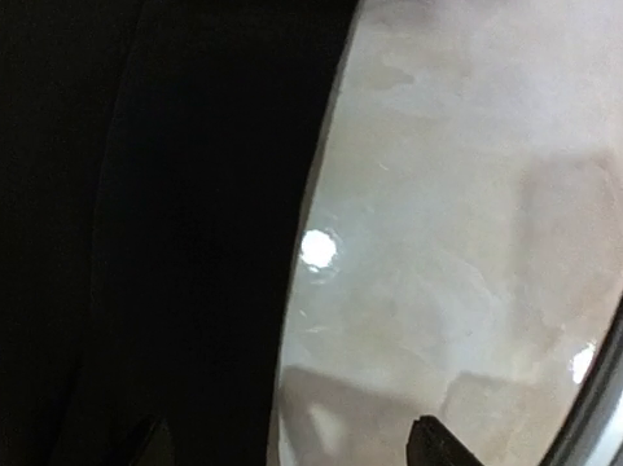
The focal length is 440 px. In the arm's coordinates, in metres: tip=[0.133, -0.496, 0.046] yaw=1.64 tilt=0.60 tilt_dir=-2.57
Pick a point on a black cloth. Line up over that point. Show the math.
Black cloth: pixel (105, 80)
Going straight down, the gripper lands at: (328, 393)
Error right in the picture ~ -0.091 m
Error up in the picture ~ 0.113 m
Picture right, in the arm's axes = (cos(yaw), sin(yaw)) = (cos(1.64), sin(1.64)) = (-0.069, 0.998)
Picture up, in the arm's axes = (-sin(yaw), cos(yaw)) = (-0.998, -0.069)
Move = error right * picture right + error up * picture up = -0.091 * (-0.069, 0.998) + 0.113 * (-0.998, -0.069) = (-0.106, -0.099) m
Target = tip + move = (0.133, -0.496) + (-0.106, -0.099) = (0.027, -0.595) m
Length of the move = sqrt((-0.106)**2 + (-0.099)**2) = 0.145 m
Lined up already (within 0.02 m)? 0.145 >= 0.02, so no
